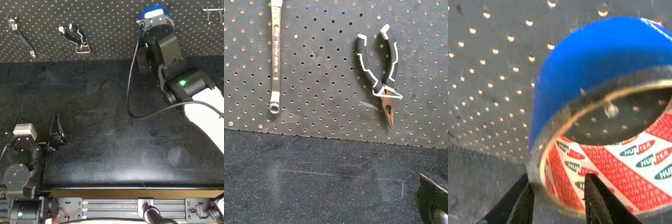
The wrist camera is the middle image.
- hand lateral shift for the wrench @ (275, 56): 70 mm left
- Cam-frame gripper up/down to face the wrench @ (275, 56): up
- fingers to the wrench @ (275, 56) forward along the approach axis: 228 mm
